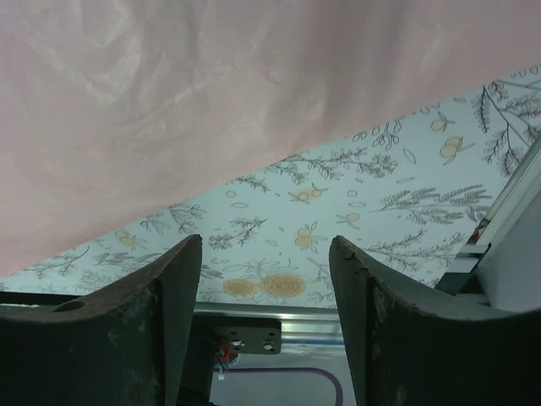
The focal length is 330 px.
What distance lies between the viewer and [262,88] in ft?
0.553

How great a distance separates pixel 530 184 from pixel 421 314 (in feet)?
0.673

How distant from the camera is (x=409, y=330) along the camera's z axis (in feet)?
0.219

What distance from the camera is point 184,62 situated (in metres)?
0.161

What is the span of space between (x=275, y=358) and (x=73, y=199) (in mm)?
293

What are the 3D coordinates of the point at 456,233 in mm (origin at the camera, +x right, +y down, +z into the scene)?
(137, 22, 240)

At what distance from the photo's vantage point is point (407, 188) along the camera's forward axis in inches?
8.32

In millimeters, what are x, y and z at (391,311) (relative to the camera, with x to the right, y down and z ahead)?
(28, 25, 76)

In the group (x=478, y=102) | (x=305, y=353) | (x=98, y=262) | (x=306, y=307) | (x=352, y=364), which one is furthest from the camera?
(x=305, y=353)

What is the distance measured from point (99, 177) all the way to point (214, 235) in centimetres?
8.9

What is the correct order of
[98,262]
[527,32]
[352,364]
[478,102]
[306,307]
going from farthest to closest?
[306,307]
[98,262]
[478,102]
[527,32]
[352,364]

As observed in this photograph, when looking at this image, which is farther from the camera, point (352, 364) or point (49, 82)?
point (49, 82)

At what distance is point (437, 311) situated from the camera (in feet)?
0.217

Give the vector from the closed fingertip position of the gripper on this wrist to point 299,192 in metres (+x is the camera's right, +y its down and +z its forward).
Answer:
(0.022, -0.025, 0.068)

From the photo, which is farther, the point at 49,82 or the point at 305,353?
the point at 305,353

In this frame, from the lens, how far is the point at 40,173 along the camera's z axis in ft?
0.705

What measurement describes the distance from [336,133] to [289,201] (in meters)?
0.059

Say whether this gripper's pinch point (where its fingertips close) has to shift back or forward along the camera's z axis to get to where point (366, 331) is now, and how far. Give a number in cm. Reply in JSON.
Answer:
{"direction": "back", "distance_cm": 5.4}

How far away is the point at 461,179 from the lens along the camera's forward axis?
20.5 centimetres

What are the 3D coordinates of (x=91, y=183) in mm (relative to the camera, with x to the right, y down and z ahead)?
(-118, -14, 219)

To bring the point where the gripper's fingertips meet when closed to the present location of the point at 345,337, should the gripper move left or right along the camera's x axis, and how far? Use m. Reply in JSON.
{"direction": "right", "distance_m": 0.030}

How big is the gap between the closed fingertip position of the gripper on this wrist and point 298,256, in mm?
122

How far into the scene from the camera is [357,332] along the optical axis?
104mm

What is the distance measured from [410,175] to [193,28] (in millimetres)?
147

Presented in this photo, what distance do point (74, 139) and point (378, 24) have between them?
176 mm

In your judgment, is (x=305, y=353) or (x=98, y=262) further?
(x=305, y=353)

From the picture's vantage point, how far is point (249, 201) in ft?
0.739
